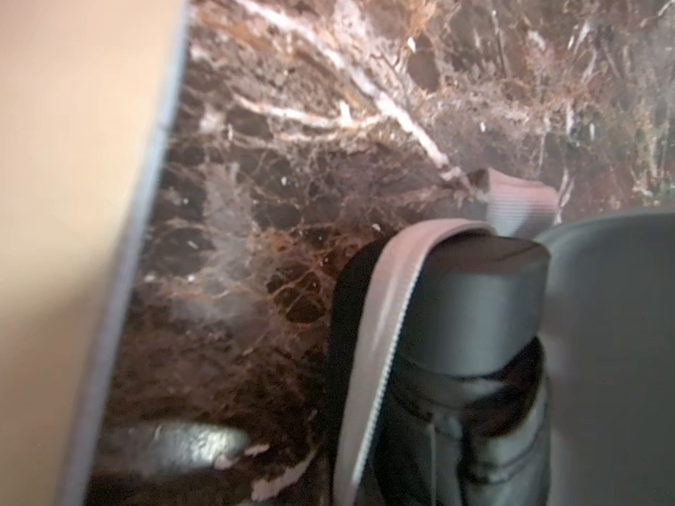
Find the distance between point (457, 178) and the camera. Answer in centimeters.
Around 14.0 centimeters.

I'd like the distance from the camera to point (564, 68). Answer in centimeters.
18.6 centimeters or so.

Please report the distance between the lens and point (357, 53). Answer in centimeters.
It's 10.8 centimeters away.

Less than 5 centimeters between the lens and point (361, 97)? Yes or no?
No

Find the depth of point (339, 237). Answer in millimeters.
It's roughly 107 millimeters from the lens.

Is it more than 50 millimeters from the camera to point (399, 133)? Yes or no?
Yes

